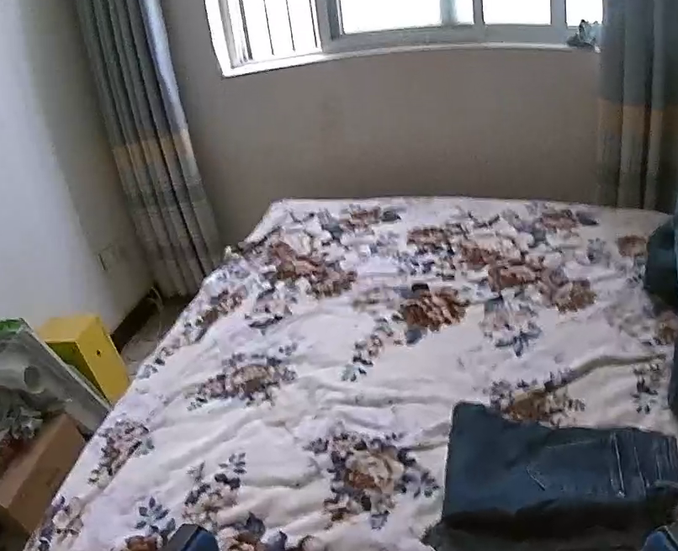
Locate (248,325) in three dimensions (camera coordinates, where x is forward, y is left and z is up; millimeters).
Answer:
(1289, 229, -119)

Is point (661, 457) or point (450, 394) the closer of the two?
point (661, 457)

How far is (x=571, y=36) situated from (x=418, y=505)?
1.614m

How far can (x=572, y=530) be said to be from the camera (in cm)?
55.4

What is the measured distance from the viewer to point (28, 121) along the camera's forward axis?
179.1cm

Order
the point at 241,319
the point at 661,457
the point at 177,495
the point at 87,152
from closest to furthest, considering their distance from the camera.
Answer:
the point at 661,457, the point at 177,495, the point at 241,319, the point at 87,152

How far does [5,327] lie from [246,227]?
1.197m

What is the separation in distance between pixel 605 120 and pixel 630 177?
8.47 inches

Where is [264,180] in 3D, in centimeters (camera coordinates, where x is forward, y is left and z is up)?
(222.4, 32.9, 41.9)

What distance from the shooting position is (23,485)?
134.5 centimetres

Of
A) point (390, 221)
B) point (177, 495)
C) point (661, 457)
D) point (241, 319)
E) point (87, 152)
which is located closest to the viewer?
point (661, 457)

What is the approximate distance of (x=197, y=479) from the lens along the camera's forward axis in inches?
34.98

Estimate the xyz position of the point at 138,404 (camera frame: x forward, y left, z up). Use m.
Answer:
(1.148, 0.489, -0.284)

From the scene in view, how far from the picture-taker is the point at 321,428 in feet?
3.094

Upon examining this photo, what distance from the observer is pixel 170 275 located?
2.460m

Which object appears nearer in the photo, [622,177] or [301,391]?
[301,391]

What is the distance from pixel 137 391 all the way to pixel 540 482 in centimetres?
97.0

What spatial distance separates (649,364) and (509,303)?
1.199 ft

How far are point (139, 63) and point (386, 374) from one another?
168.0cm

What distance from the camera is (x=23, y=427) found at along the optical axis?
1456 mm

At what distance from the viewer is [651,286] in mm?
1096

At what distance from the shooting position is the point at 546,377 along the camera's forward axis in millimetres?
950

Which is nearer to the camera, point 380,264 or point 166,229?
point 380,264
